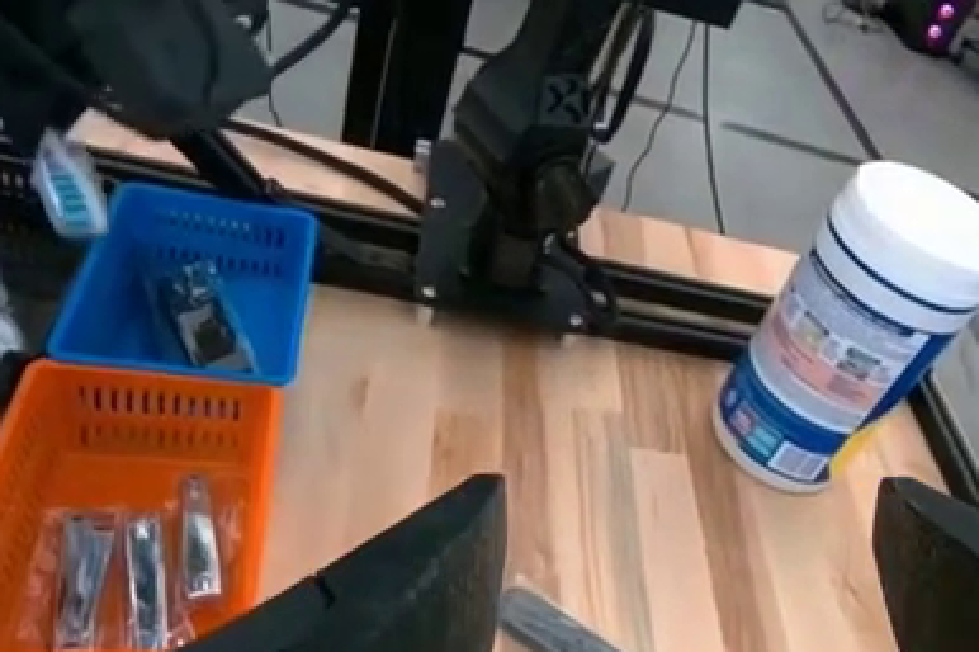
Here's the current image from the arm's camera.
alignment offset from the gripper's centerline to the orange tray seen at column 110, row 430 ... left by 26.7cm and down by 12.1cm
